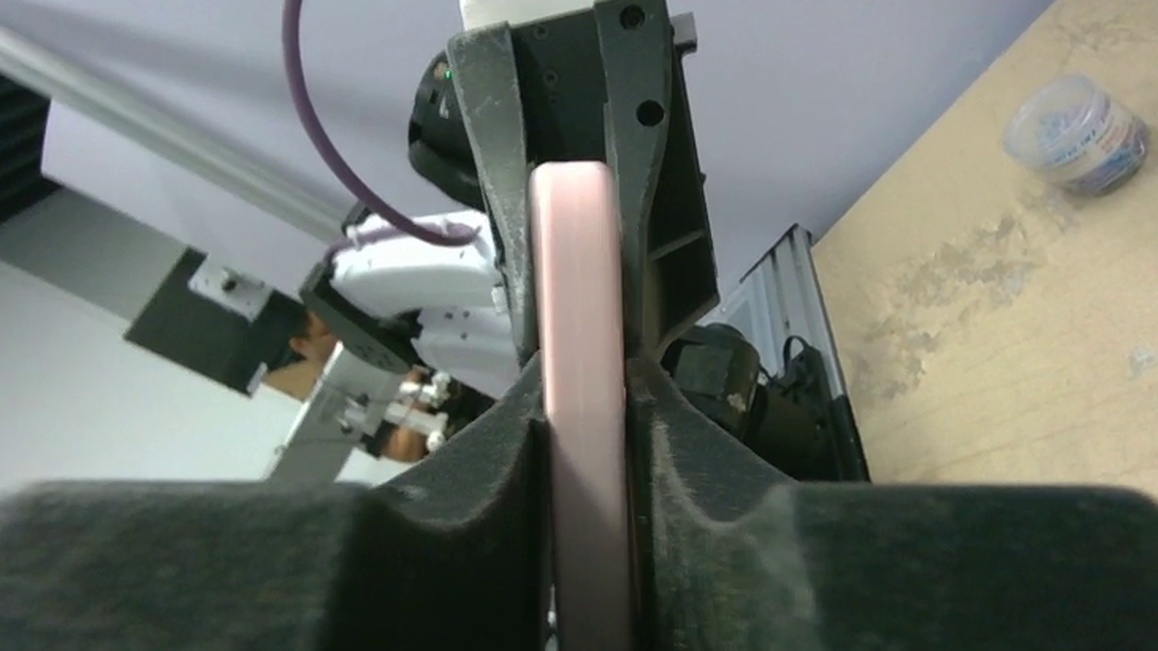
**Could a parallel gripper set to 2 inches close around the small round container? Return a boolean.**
false

